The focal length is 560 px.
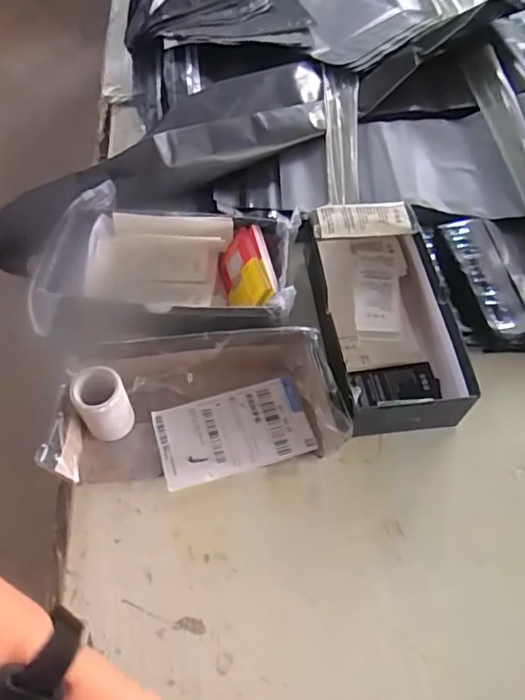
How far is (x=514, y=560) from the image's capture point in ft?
1.442

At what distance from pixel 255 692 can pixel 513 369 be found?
352 mm

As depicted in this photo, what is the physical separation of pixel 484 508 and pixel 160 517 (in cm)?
26.5

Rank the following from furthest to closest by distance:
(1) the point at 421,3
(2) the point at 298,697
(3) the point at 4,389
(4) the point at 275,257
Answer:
(3) the point at 4,389 > (1) the point at 421,3 > (4) the point at 275,257 > (2) the point at 298,697

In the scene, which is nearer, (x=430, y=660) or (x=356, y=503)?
(x=430, y=660)

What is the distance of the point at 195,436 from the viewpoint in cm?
48.8

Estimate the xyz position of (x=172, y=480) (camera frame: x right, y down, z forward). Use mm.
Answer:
(-75, 108, 465)

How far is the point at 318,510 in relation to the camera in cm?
46.0

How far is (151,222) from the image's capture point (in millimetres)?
551

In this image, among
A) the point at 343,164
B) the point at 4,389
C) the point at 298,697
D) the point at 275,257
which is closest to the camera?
the point at 298,697

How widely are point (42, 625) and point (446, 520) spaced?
12.16 inches

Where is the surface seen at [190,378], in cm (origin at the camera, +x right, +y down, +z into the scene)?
(-6.5, 2.6, 50.6)

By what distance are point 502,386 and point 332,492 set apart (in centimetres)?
18.9

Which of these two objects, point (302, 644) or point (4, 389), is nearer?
point (302, 644)

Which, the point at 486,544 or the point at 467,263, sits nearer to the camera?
the point at 486,544

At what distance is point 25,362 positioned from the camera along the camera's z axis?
1.828 m

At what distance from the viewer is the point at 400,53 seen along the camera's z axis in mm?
721

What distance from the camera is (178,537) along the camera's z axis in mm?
446

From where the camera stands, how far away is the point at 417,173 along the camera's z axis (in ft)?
2.097

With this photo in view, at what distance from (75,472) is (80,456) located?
19mm

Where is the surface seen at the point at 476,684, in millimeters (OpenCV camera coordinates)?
(153, 238, 399)

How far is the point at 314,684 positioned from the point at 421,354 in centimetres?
29.0

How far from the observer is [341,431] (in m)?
0.449
